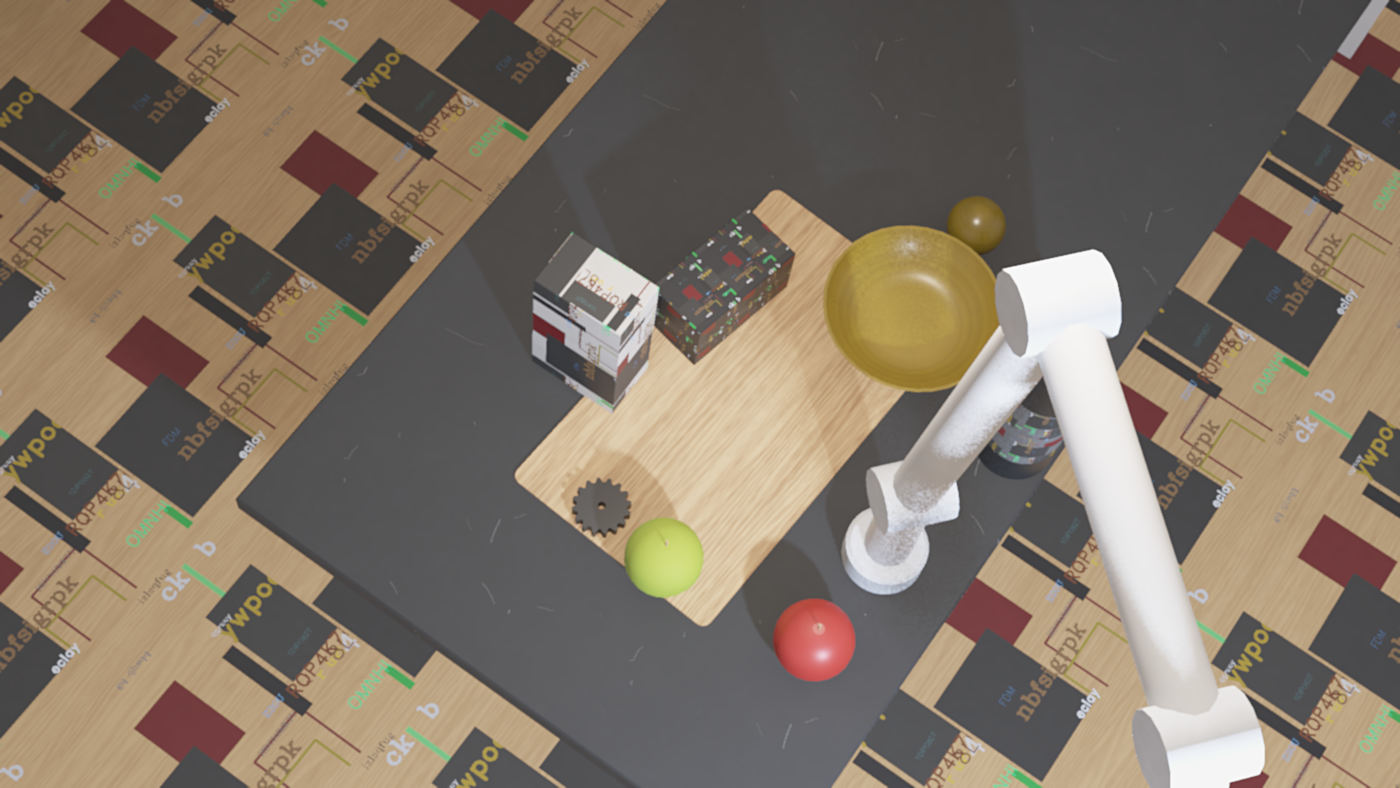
Query: depth from camera for the gear at <597, 515>
A rough figure will do.
Result: Roughly 2.0 m.
Query: how far away is the ball at <977, 224> from the camera in this shot
A rough figure will do.
Result: The depth is 2.1 m.
Query: What's the z-distance of the box at <592, 322> from the camera? A rough figure will do.
Result: Somewhere near 1.9 m.
